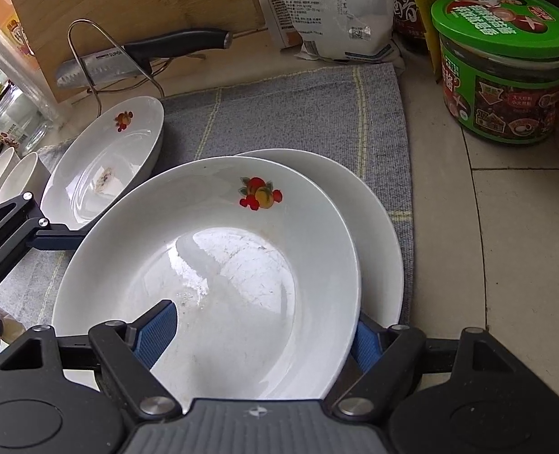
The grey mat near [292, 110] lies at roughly 276 millimetres from the camera.
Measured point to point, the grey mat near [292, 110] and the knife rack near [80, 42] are 304 millimetres apart.
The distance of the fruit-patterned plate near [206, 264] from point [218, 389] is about 69 millimetres.
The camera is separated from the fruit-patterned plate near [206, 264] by 182 millimetres.
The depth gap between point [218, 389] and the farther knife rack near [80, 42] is 187 millimetres.
